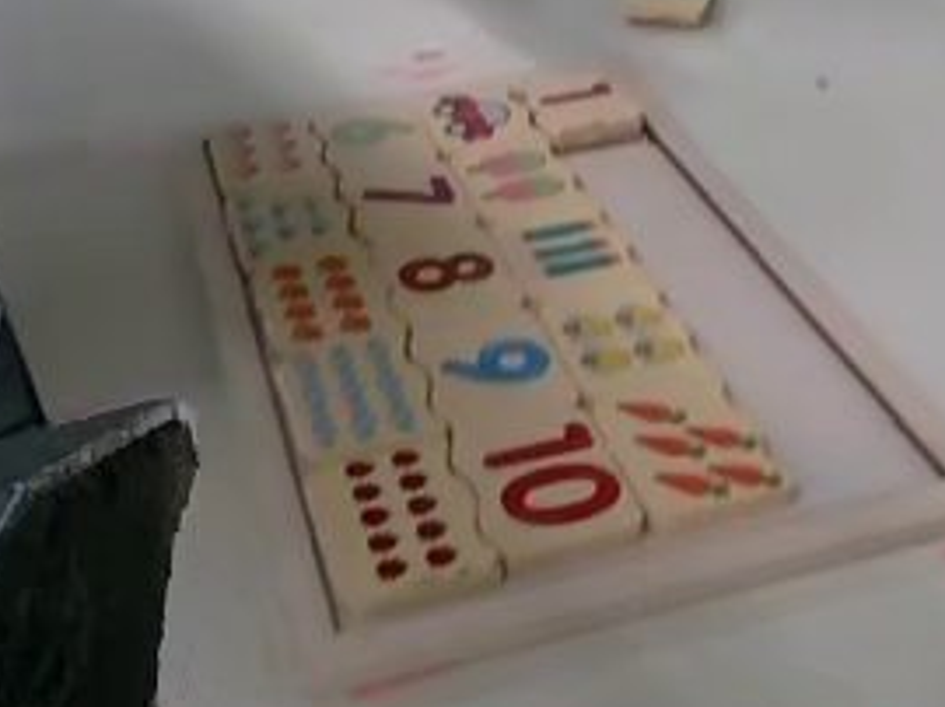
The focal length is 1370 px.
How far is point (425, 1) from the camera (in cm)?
44.5
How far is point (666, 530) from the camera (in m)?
0.24
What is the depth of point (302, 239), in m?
0.32
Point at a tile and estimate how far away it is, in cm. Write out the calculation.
Pixel: (390, 512)
Edge pixels: (319, 553), (473, 506)
Size in the image = sqrt((473 - 319)^2 + (553 - 506)^2) = 161 px
Physical size ≈ 2.8 cm
Distance = focal length * physical size / size in the image = 1370 * 2.8 / 161 = 23.8 cm
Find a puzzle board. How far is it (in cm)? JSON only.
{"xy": [572, 400], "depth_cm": 26.7}
